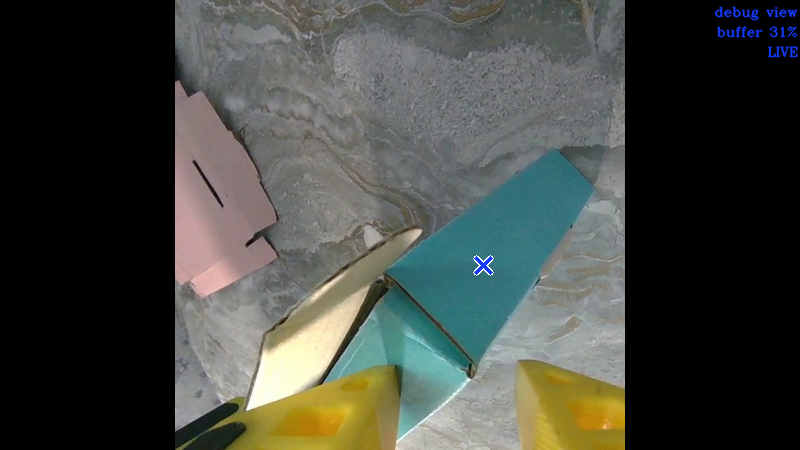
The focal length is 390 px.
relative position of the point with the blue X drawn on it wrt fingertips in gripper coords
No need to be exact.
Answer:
right 1 cm, up 2 cm and forward 2 cm
